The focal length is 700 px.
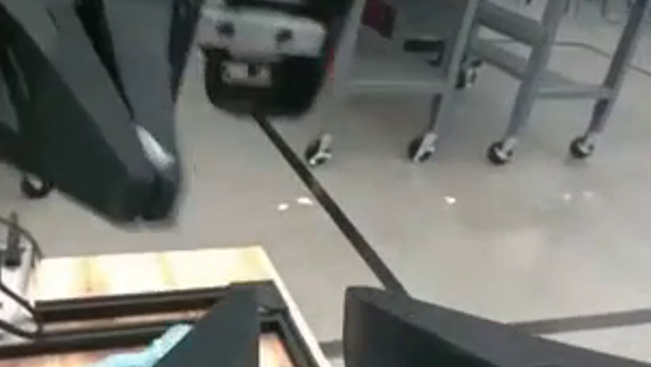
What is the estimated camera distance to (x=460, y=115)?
4.274m

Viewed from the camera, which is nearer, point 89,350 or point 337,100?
point 89,350

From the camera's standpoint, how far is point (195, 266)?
92.8 cm

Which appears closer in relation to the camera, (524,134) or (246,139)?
(246,139)

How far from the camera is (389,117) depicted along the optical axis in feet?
13.300

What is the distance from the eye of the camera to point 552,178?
144.90 inches

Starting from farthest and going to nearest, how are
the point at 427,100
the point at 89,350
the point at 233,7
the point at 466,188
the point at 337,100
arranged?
the point at 427,100 → the point at 337,100 → the point at 466,188 → the point at 89,350 → the point at 233,7

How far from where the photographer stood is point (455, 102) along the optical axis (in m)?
4.464

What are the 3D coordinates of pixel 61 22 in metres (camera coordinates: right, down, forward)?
(-0.056, -0.034, 0.141)

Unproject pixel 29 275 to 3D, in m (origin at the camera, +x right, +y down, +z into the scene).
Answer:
(-0.366, 0.113, 0.820)

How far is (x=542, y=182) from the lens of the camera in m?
3.605

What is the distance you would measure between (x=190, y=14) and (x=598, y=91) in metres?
3.938

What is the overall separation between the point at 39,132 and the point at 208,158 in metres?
3.087

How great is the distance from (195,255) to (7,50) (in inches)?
32.57

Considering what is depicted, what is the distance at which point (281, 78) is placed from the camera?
0.230 metres

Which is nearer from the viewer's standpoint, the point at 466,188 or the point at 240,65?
the point at 240,65

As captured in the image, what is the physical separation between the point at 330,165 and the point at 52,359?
2.665 metres

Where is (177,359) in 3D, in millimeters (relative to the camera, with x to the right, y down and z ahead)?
(-17, 20, 77)

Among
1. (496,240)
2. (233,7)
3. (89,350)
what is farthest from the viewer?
(496,240)

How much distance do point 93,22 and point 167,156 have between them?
49 millimetres

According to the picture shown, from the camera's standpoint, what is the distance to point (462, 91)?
15.375 feet

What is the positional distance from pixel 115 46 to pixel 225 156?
123.20 inches

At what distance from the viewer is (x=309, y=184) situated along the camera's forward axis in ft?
10.243
